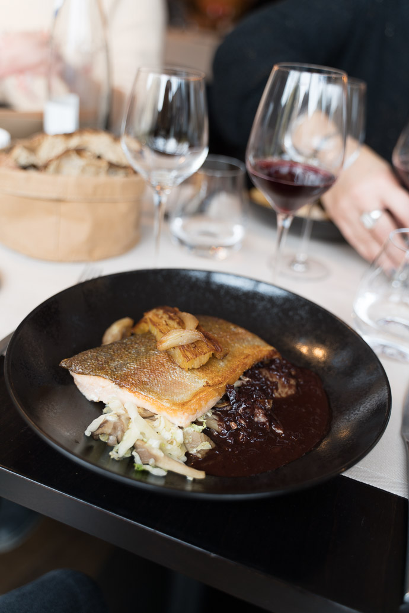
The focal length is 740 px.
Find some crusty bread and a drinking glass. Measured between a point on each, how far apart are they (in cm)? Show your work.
Crusty bread: pixel (82, 165), depth ≈ 72.1 cm
Drinking glass: pixel (297, 140), depth ≈ 69.7 cm
Offset in the image plane ≈ 20.7 cm
Depth offset = 72.1 - 69.7 = 2.4 cm
Total distance = sqrt(offset in the image plane^2 + depth offset^2) = sqrt(20.7^2 + 2.4^2) = 20.8 cm
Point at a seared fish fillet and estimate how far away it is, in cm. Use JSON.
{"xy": [163, 374], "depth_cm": 52.1}
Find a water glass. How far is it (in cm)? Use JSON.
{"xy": [211, 209], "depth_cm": 83.2}
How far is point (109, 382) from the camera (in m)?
0.51
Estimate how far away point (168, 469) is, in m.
0.46
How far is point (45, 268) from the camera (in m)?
0.73
